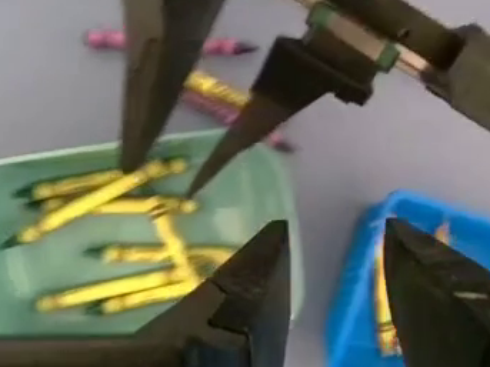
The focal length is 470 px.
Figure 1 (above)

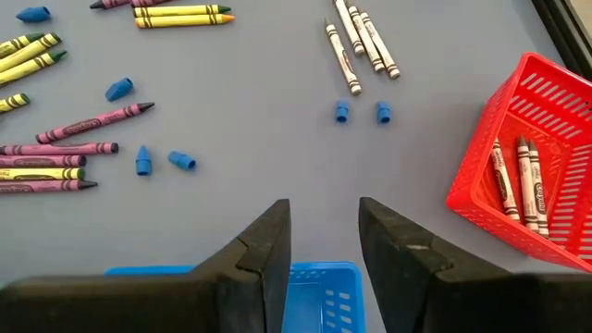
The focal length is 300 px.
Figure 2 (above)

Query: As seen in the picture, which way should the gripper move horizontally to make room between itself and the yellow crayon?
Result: right
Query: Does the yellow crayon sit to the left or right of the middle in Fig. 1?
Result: left
